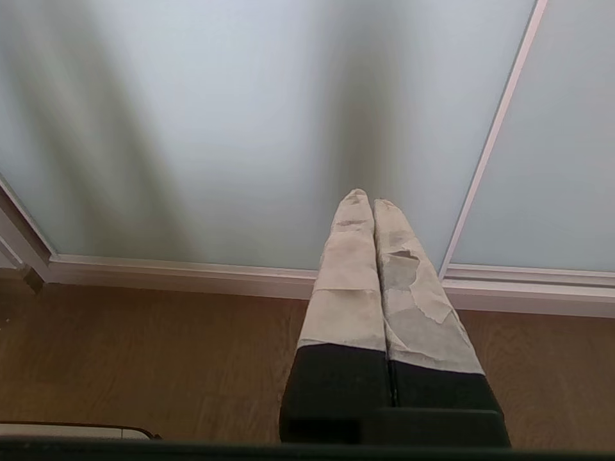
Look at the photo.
depth at the bottom rail @ column 187, row 271:
841 millimetres
camera depth of point column 168, row 153:
632 millimetres
point column 481, row 114 or point column 129, row 404 in front:
Point column 481, row 114
closer to viewer point column 577, row 86 vs point column 27, row 299:
Point column 577, row 86
the bottom rail @ column 187, row 271 / point column 129, row 404 distance:
257 millimetres
range to point column 418, row 43:
470 millimetres
point column 252, row 127 camera distance:
582 millimetres
